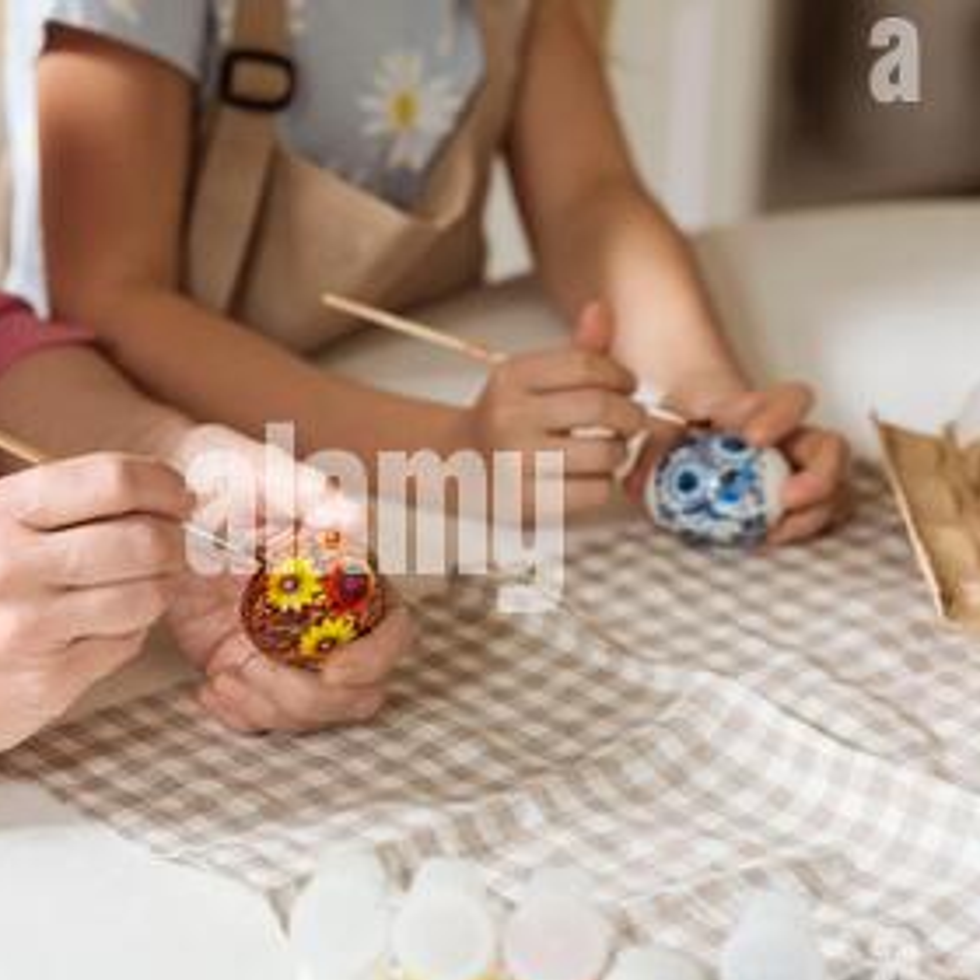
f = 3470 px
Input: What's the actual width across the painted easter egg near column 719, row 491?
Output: 4.4cm, roughly.
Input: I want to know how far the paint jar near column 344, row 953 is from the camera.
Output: Around 104.0cm.
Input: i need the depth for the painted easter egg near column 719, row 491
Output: Looks like 135.4cm.
